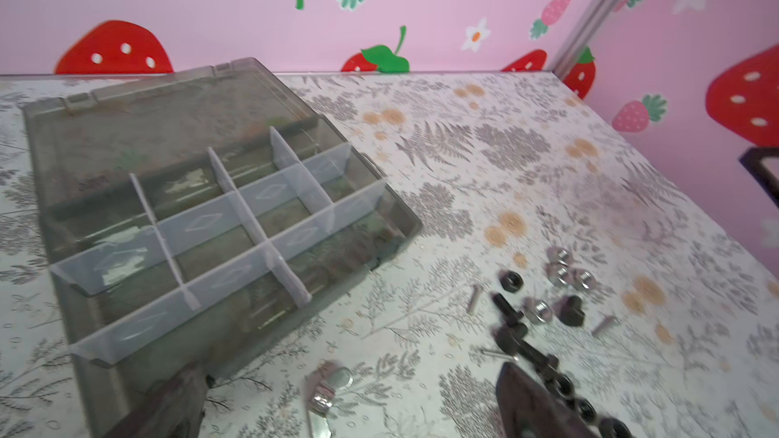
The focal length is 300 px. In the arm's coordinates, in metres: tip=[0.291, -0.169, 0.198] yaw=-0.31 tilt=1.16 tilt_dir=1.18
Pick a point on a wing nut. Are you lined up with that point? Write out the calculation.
Wing nut: pixel (326, 394)
Where the gripper would land, going straight down: (316, 426)
Gap right in the picture ≈ 0.006 m
Gap up in the picture ≈ 0.020 m
Picture right, in the arm's axes = (cos(yaw), sin(yaw)) = (cos(-0.31), sin(-0.31)) = (0.952, -0.305)
Picture up, in the arm's axes = (-sin(yaw), cos(yaw)) = (0.305, 0.952)
Move = gap right × picture right + gap up × picture up = 0.006 × (0.952, -0.305) + 0.020 × (0.305, 0.952) = (0.012, 0.017) m
New position = tip + move = (0.291, -0.169) + (0.012, 0.017) = (0.303, -0.152) m
Distance to move = √(0.012² + 0.017²) = 0.021 m
Lined up (within 0.02 m)? 0.021 ≥ 0.02, so no
